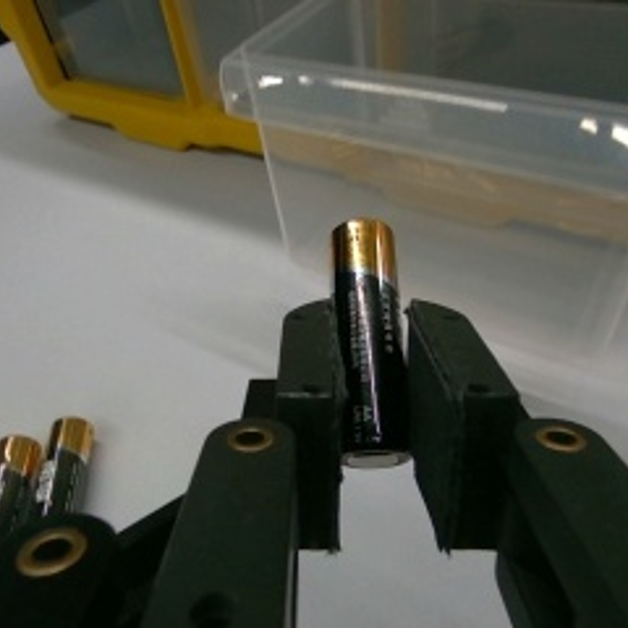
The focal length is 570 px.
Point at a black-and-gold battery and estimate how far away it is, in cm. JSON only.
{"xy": [61, 480], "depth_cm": 17.4}
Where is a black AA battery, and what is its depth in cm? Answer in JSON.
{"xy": [365, 283], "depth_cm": 12.4}
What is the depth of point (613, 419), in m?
0.176
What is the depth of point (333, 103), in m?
0.138
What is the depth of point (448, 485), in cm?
7.8
